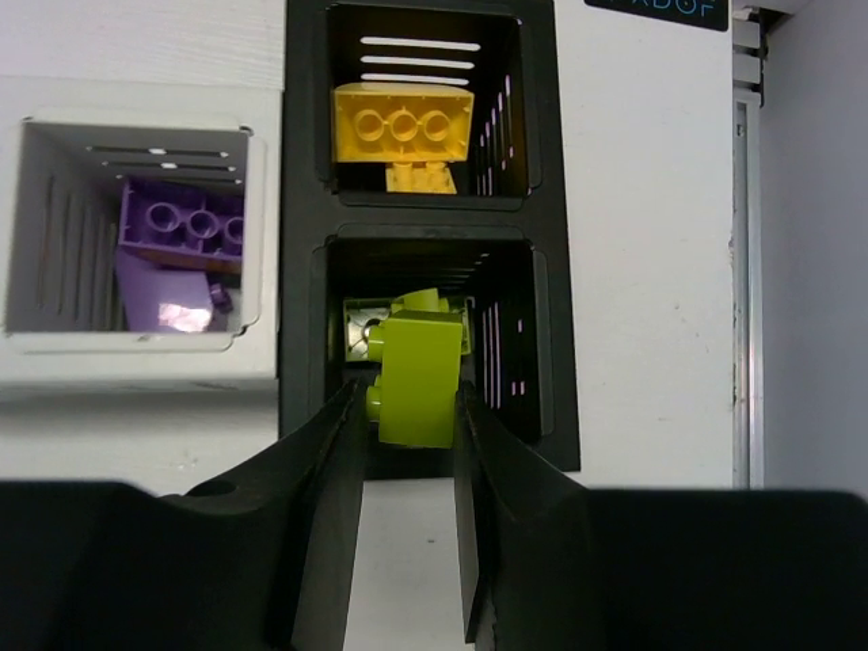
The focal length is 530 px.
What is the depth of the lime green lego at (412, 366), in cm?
14.1
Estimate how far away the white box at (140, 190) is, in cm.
18.7
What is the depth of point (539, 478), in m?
0.082
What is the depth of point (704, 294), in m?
0.351
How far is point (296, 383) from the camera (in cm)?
18.1
